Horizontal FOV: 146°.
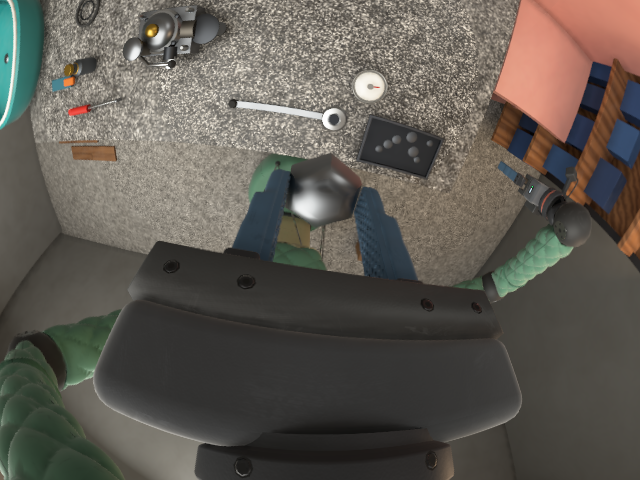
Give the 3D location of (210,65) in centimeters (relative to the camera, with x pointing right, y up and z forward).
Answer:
(-28.3, 45.0, 49.4)

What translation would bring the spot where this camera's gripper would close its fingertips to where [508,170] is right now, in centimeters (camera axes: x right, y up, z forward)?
(41.7, 12.6, 28.3)

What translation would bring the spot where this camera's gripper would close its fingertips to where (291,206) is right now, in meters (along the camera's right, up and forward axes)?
(-0.019, -0.009, -0.001)

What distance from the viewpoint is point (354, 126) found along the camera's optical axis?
619 millimetres

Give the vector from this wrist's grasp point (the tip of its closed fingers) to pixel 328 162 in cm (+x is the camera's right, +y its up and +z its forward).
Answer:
(0.3, 1.4, -1.4)

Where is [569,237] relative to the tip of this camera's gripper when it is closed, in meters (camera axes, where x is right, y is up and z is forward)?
(0.453, -0.024, 0.145)

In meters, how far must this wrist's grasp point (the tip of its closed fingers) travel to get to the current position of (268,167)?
1.232

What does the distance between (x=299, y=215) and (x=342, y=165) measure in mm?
40

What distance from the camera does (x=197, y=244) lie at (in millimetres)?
1892

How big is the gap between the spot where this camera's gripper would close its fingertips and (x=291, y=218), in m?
1.287

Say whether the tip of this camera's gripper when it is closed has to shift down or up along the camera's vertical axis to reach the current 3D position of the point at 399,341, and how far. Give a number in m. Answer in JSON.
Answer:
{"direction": "down", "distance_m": 0.054}

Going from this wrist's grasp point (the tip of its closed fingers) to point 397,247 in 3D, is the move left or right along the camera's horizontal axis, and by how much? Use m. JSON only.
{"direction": "right", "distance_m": 0.031}

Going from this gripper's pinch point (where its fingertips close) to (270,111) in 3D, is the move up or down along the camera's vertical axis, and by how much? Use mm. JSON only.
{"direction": "up", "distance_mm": 304}

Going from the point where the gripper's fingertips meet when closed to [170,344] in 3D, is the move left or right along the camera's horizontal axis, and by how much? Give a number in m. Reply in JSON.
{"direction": "left", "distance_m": 0.032}

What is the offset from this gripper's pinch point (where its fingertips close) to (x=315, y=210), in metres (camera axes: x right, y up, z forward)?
(-0.005, -0.011, -0.001)

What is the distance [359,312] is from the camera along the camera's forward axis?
0.197ft

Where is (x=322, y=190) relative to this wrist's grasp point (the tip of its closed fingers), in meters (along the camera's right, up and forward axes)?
(-0.001, -0.001, -0.010)

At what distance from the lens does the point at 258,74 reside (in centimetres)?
52.3

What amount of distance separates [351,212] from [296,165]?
45 mm

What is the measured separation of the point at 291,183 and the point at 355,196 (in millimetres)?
39
